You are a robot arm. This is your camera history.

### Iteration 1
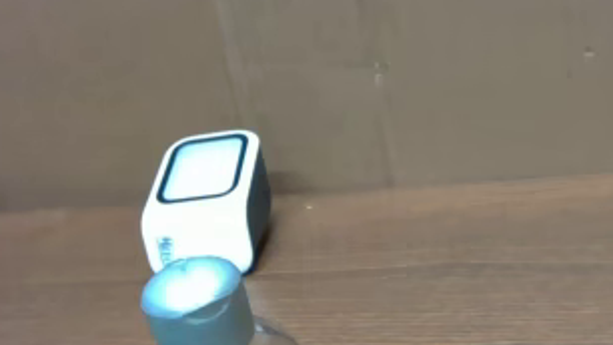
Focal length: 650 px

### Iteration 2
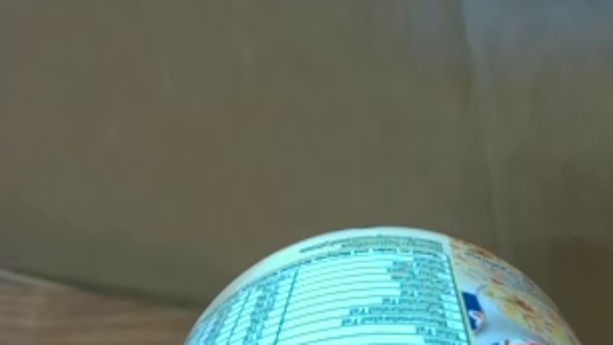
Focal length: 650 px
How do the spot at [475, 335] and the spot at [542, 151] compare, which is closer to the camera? The spot at [475, 335] is closest.
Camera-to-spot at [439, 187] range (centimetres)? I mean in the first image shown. Approximately 63 cm.
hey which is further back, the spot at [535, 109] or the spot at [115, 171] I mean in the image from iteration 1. My answer is the spot at [115, 171].
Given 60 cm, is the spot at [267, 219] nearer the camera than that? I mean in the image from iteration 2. Yes
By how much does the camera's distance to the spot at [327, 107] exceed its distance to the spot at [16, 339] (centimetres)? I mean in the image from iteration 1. 11 cm, approximately.
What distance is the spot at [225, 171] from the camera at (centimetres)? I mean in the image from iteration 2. Close to 25 cm.
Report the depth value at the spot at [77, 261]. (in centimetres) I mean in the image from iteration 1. The depth is 65 cm.
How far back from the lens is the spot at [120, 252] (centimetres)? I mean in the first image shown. Roughly 65 cm from the viewpoint.
